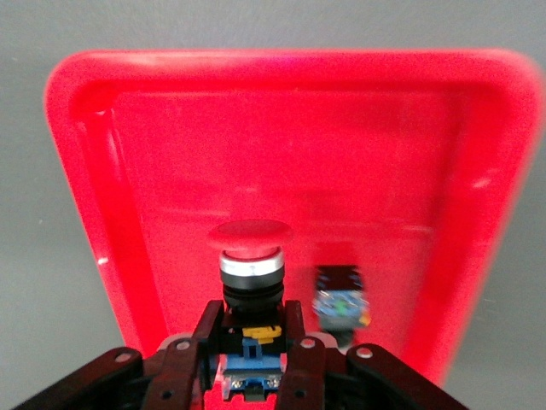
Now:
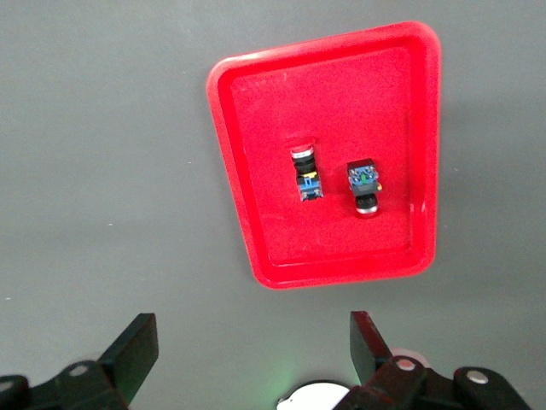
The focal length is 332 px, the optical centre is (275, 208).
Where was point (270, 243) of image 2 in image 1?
hidden
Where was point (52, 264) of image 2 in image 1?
out of view
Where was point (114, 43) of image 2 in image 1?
out of view
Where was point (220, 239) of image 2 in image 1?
[98, 333]
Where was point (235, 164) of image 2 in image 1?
[111, 248]
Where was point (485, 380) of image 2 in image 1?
on the gripper
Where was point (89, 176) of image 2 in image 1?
out of view
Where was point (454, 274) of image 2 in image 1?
out of view
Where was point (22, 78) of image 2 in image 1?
out of view
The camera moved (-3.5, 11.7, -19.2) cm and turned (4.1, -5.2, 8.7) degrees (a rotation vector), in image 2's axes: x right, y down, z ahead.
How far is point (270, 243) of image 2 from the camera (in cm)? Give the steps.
Same point in image 1: hidden, so can't triangulate
Depth by eye: about 50.8 cm
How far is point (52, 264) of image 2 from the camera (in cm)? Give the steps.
Same point in image 1: out of view, so can't triangulate
Depth by eye: about 54.9 cm
